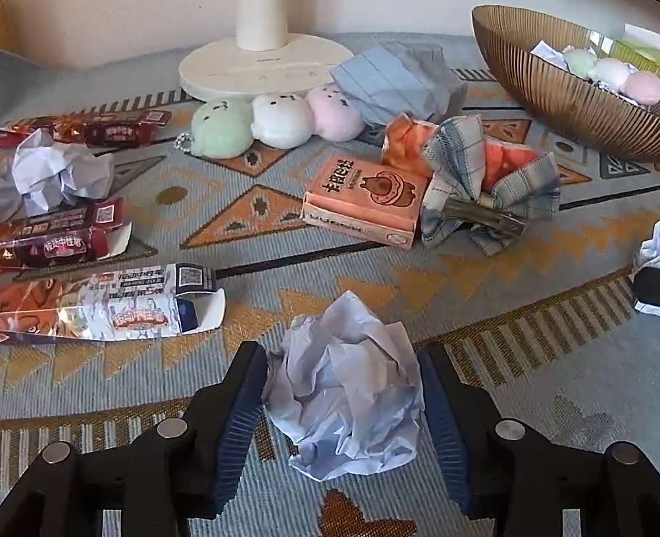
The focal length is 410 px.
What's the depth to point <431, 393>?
3.9 in
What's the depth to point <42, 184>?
6.6 in
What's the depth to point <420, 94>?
7.8 in
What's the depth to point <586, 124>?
9.2 in
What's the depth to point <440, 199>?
7.1 in
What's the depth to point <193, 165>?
9.3 in
